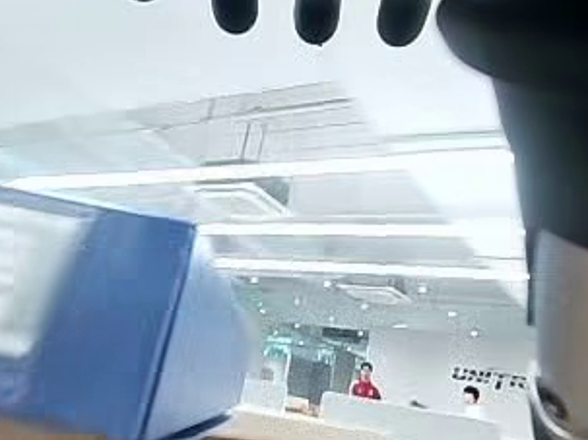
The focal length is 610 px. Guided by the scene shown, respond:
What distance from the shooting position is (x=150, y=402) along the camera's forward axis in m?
0.149

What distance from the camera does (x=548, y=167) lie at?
65 mm

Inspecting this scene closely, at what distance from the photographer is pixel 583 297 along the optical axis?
0.073 metres

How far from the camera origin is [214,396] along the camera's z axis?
0.223 metres

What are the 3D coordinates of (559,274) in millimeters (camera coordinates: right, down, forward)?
(31, 6, 74)

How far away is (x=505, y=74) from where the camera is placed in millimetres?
61

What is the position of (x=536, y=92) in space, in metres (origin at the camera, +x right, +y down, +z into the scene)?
(0.023, -0.012, 0.059)

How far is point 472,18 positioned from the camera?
0.060 metres

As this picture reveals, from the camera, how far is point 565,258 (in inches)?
2.81

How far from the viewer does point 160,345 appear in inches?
6.06

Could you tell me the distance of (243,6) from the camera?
7.25 inches
